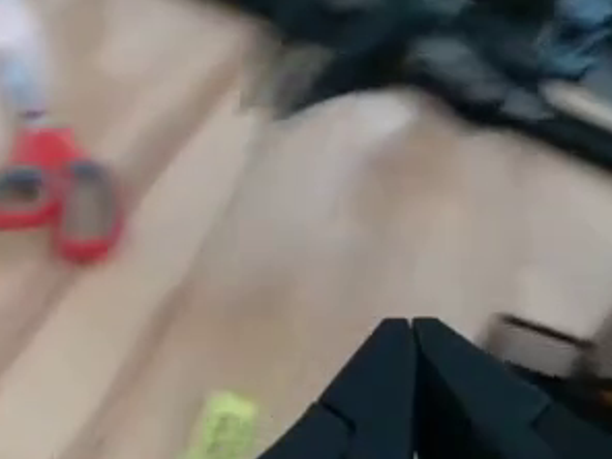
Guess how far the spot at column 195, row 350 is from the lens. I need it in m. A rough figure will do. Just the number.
0.31
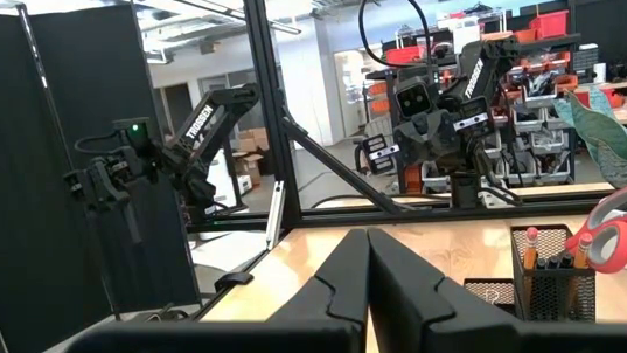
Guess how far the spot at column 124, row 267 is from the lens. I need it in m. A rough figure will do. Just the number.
2.28
